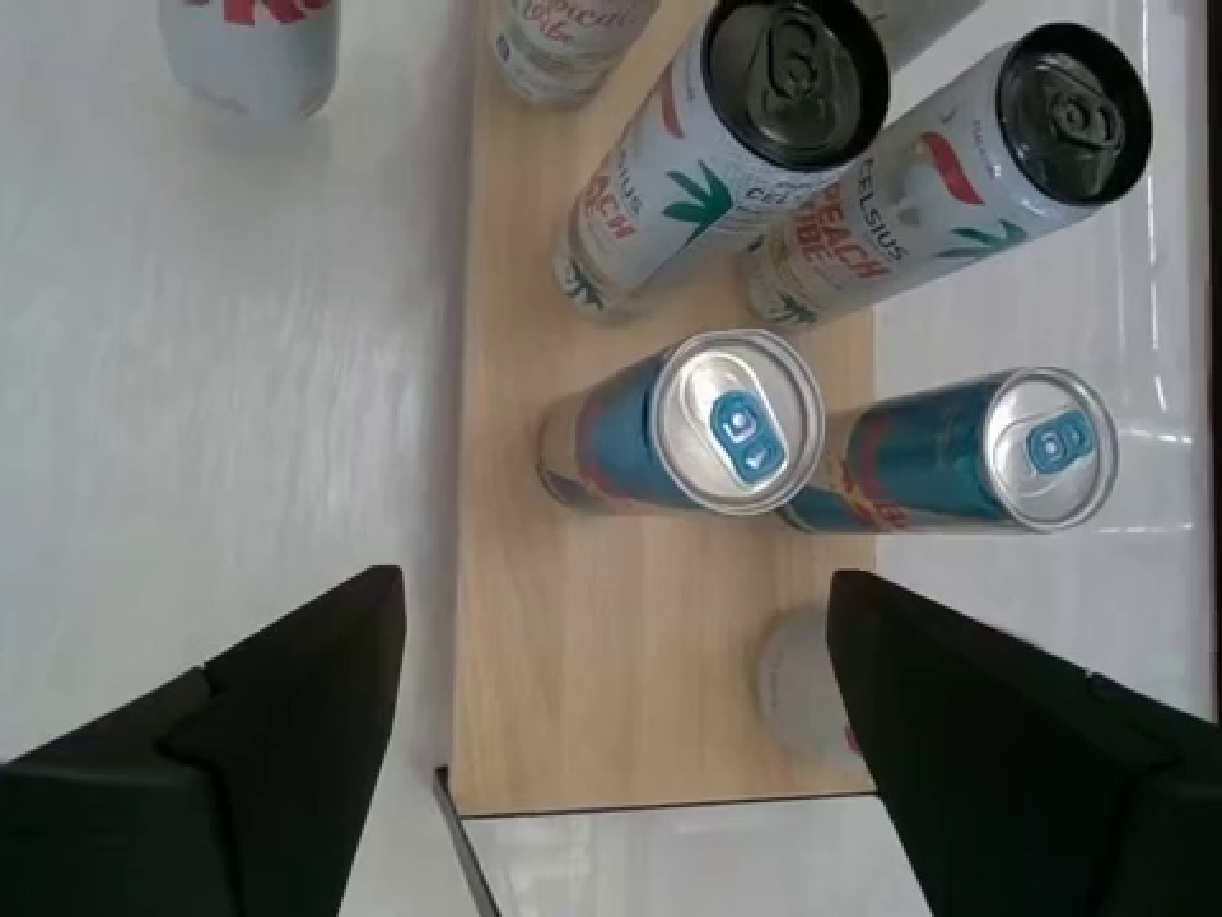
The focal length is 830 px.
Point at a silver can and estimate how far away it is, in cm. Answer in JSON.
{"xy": [248, 47], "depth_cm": 29.1}
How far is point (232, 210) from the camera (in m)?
0.369
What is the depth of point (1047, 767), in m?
0.066
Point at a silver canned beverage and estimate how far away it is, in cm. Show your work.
Position in the image: (696, 434)
Opposite edges: (681, 345), (681, 508)
Apparent size = 508 - 345 = 163 px
Actual size ~ 4.5 cm
Distance from the camera = focal length * actual size / apparent size = 830 * 4.5 / 163 = 22.9 cm
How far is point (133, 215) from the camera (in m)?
0.359
